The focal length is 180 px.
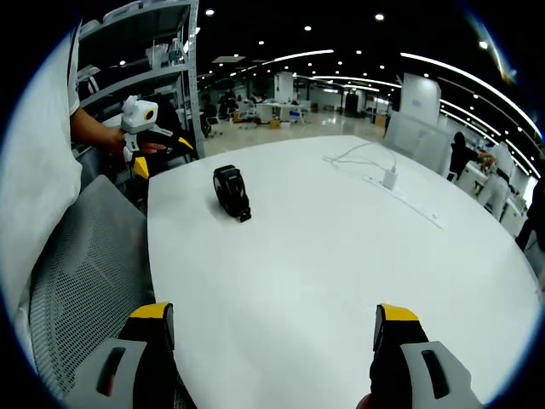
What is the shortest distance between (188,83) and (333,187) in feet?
3.27

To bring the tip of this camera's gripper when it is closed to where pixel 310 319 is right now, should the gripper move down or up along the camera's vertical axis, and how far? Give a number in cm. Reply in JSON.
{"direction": "down", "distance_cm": 6.0}

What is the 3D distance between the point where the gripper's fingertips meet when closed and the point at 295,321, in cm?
8.7

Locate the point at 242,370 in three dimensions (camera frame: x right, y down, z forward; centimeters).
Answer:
(-3.4, 16.2, 13.7)

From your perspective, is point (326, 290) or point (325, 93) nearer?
point (326, 290)

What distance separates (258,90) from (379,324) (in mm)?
6315

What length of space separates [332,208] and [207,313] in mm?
292

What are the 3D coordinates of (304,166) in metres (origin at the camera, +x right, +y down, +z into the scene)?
(0.085, -0.145, 0.503)

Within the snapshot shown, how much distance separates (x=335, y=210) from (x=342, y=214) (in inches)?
0.73

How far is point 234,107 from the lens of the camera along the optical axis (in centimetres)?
453.6

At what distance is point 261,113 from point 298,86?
204.0 centimetres

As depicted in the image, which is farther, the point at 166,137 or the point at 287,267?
the point at 166,137

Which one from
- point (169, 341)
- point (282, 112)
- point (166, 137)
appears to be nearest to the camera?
point (169, 341)

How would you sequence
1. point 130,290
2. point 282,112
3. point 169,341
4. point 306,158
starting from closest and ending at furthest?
point 169,341 < point 130,290 < point 306,158 < point 282,112

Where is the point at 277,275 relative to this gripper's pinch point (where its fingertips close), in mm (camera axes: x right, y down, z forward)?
(-1, 18, 110)

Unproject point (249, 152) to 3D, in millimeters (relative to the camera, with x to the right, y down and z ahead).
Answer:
(-87, -227, 601)

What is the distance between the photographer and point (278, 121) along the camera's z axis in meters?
3.85

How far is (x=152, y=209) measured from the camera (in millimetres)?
379

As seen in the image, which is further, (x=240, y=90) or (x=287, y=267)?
(x=240, y=90)

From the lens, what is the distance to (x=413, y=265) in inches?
9.26

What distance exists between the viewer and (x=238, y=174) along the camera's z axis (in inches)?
12.96

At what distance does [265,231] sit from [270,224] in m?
0.02

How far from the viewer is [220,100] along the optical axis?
447.9 cm

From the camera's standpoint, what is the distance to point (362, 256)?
25.8 cm

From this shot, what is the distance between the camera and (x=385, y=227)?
0.31 metres

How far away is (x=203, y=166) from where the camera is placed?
56.3 centimetres

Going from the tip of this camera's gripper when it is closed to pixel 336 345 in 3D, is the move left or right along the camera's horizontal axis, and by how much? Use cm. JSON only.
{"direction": "right", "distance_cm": 6.6}
